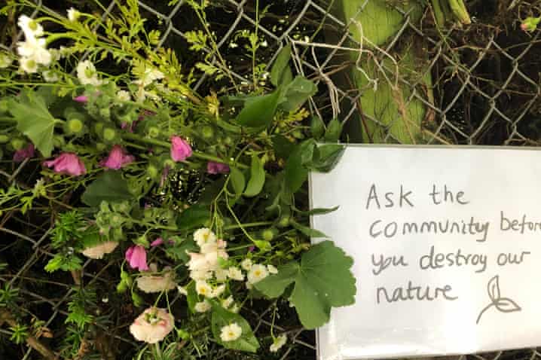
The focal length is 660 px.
Is it the white paper with writing at (x=468, y=240) or the white flower at (x=152, y=325) that's farther from the camera?
Answer: the white paper with writing
What distance is there between the white flower at (x=152, y=325) and the green leaf at (x=315, y=283) (centimetres)?
Answer: 17.6 cm
What's the depth to the surface at (x=499, y=247) (centimetres)?
Answer: 82.9 cm
Is the separation between the green leaf at (x=315, y=283) and the camera under 200 cm? True or false?
Answer: true
Depth reading at the surface at (x=527, y=184) (centimetres)?
Answer: 85.4 cm
Say whether the surface at (x=36, y=263) sits closer to the lens than the surface at (x=313, y=316) does. True or false?
Answer: false
